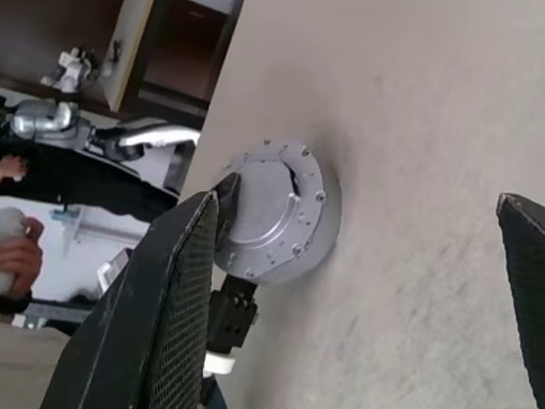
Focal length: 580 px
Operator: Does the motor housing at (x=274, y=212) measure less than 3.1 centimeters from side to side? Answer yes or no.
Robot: No
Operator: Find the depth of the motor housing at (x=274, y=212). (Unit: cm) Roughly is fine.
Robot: About 35 centimeters.
